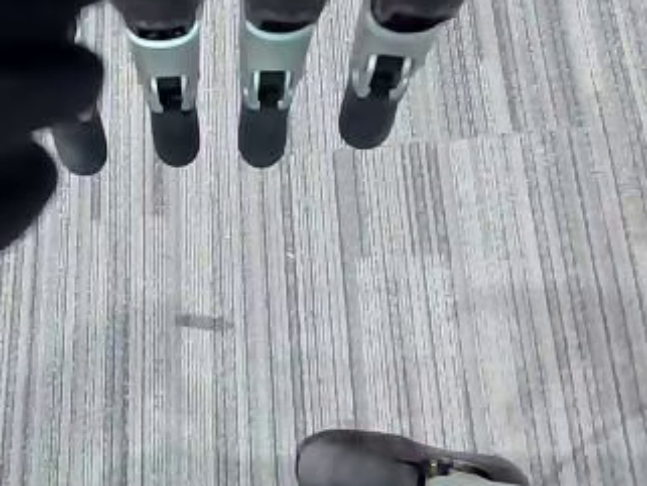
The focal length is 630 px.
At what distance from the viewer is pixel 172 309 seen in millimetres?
626

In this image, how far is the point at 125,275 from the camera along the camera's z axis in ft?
2.063

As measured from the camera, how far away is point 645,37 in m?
0.707

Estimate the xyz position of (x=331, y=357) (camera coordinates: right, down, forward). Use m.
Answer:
(0.005, 0.108, 0.622)

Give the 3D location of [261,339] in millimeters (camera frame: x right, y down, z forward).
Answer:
(-61, 95, 625)

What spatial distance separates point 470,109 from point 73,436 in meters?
0.508

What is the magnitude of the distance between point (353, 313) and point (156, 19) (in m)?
0.527

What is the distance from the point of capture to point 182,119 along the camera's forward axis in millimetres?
185

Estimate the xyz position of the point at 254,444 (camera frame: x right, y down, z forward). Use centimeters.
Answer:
(-6.6, 19.1, 61.1)

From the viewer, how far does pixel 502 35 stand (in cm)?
70.0

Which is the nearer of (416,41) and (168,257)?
(416,41)

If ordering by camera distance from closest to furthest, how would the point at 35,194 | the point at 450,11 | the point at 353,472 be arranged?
the point at 35,194, the point at 450,11, the point at 353,472

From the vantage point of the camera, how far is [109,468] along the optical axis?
590 millimetres

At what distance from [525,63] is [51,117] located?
68.5 centimetres

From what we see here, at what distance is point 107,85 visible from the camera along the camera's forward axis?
657 mm

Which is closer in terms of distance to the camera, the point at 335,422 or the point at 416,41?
the point at 416,41

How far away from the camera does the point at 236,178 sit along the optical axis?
0.645 m

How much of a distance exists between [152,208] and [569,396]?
418 mm

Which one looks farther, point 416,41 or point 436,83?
point 436,83

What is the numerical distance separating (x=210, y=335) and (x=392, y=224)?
20.8 cm

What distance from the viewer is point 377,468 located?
543 mm

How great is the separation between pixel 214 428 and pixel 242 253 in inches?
6.72

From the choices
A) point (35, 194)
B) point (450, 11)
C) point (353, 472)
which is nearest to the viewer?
point (35, 194)
